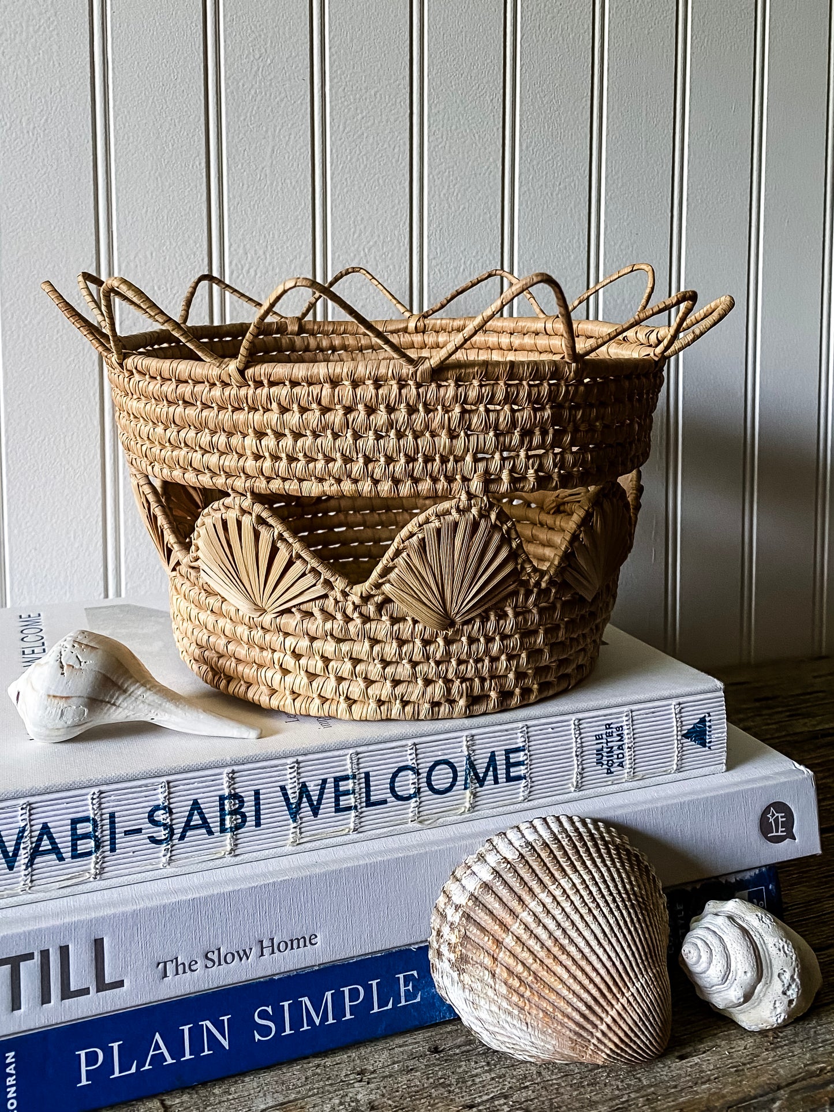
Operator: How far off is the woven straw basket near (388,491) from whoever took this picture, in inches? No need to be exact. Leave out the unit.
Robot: 20
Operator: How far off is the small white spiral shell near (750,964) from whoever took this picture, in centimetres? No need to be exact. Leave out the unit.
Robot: 51
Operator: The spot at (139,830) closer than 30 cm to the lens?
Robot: No
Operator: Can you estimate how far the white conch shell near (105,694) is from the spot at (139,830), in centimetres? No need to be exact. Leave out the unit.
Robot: 5
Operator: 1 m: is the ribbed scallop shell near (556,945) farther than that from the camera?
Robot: No
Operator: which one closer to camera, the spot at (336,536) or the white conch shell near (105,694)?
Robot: white conch shell near (105,694)
